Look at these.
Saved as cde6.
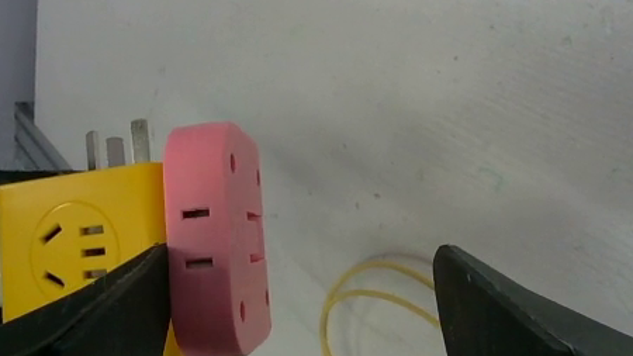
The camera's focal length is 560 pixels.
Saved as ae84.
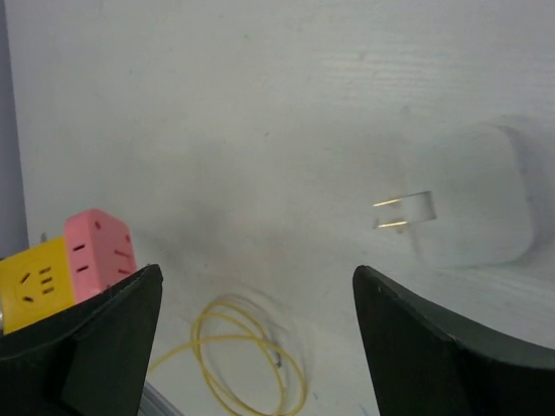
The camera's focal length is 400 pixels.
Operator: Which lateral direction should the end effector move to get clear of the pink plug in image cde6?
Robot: right
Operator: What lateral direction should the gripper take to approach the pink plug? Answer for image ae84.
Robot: left
